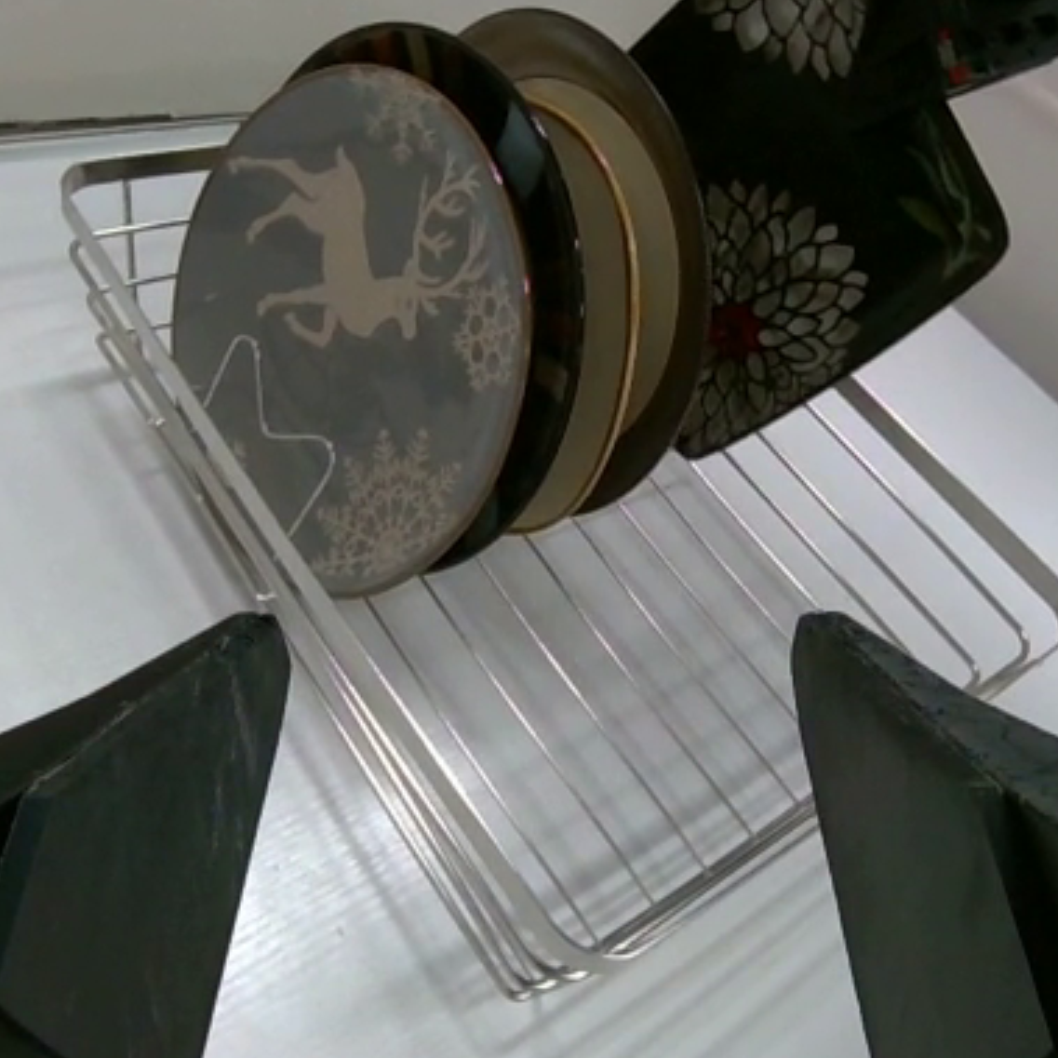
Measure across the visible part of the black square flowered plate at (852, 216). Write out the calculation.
True size ≈ 19.0 cm
Edge pixels: (656, 23), (866, 362)
Apparent size = sqrt((866 - 656)^2 + (362 - 23)^2) = 399 px
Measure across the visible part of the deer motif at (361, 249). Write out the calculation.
True size ≈ 6.5 cm
Edge pixels: (355, 170), (369, 334)
Apparent size = sqrt((369 - 355)^2 + (334 - 170)^2) = 165 px
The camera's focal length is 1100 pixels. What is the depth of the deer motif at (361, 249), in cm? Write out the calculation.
Depth = focal length * true size / apparent size = 1100 * 6.5 / 165 = 43.3 cm
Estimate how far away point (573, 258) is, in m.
0.376
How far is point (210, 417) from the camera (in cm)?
48.5
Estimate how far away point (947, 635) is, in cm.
60.6
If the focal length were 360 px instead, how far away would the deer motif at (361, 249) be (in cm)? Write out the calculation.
Depth = focal length * true size / apparent size = 360 * 6.5 / 165 = 14.2 cm
